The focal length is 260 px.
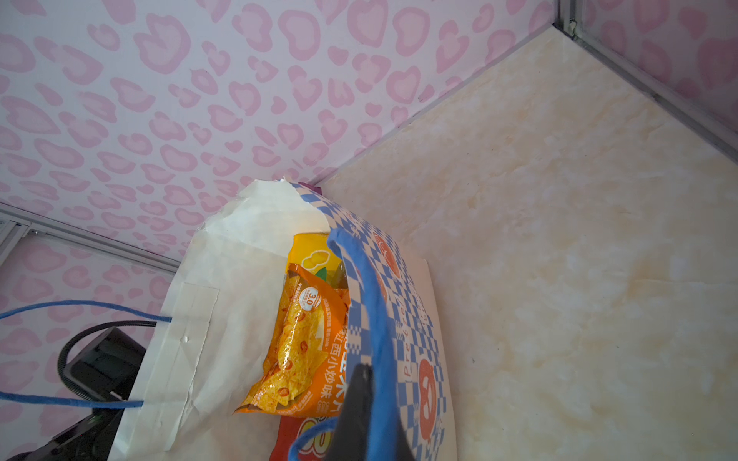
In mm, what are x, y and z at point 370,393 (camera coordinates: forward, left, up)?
(77, -1, -45)

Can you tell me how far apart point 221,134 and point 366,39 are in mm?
356

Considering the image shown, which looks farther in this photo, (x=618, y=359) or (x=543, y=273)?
(x=543, y=273)

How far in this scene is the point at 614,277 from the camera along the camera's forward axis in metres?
0.282

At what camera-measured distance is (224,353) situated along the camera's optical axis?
0.976ft

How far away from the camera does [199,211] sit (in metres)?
0.723

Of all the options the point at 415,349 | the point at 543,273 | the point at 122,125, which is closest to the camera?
the point at 415,349

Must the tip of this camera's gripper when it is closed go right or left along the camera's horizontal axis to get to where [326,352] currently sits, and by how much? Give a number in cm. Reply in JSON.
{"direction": "left", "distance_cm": 3.5}

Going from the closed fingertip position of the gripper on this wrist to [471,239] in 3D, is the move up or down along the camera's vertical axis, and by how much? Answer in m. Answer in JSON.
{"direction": "up", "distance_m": 0.039}

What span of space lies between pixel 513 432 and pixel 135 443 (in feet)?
1.224

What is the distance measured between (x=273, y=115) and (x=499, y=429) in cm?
61.6

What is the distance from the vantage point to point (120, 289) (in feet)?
2.461

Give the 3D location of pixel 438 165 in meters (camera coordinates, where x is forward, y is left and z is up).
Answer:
(0.475, -0.132, 0.114)

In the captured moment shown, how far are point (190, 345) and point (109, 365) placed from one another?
69 mm

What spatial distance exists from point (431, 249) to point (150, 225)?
31.27 inches

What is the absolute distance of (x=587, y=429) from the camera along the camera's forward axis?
249 mm

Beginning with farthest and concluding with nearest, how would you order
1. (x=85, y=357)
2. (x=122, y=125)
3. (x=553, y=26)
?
1. (x=122, y=125)
2. (x=553, y=26)
3. (x=85, y=357)

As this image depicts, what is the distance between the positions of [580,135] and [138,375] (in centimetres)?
59.2

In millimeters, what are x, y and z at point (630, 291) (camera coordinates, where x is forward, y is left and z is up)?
(270, -278, -59)

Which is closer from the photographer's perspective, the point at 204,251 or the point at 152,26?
the point at 204,251

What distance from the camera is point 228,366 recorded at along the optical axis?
0.297 meters

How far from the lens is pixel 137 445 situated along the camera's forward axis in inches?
9.21

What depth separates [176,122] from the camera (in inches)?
20.94

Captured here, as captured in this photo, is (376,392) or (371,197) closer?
(376,392)

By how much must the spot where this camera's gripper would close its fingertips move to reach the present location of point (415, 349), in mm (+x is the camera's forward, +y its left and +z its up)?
(88, -36, -27)

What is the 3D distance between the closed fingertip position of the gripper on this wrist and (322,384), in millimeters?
153

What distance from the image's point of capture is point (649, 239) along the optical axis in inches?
10.93
